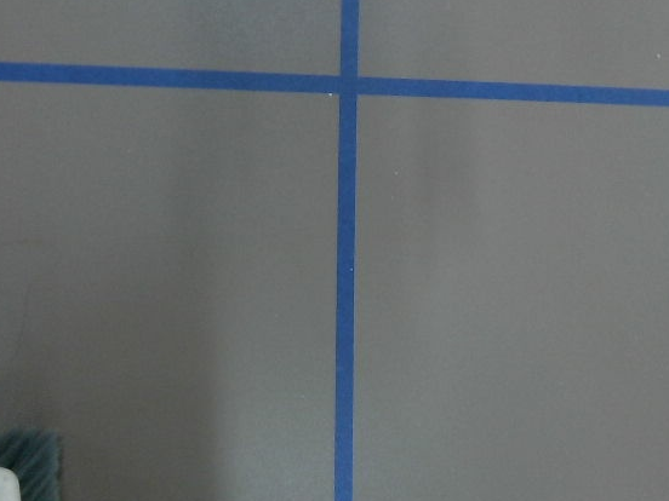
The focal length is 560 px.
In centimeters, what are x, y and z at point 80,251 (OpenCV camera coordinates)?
(-13.3, 0.0, 30.0)

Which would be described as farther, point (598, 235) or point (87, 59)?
point (598, 235)

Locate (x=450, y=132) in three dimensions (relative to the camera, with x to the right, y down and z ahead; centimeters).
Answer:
(6.6, -6.7, 31.4)

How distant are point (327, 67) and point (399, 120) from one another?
49 mm

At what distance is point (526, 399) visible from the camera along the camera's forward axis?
1.052 ft

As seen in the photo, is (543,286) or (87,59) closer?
(87,59)

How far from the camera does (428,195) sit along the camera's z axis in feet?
1.030

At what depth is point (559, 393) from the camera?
1.057 feet

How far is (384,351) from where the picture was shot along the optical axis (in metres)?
0.314

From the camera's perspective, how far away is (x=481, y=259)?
317mm

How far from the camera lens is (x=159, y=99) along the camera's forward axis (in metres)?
0.301

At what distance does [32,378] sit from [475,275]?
244 millimetres

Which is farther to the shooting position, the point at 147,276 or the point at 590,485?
the point at 590,485

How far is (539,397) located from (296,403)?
0.457 feet

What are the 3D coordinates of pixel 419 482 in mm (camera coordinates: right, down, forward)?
(48, 130, 317)

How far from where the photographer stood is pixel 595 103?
32.1 cm

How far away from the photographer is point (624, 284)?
32.4 cm

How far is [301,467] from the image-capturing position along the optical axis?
1.021 feet

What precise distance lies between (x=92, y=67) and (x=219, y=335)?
0.158 meters

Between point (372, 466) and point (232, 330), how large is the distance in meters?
0.109

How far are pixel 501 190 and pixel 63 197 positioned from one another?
238 mm
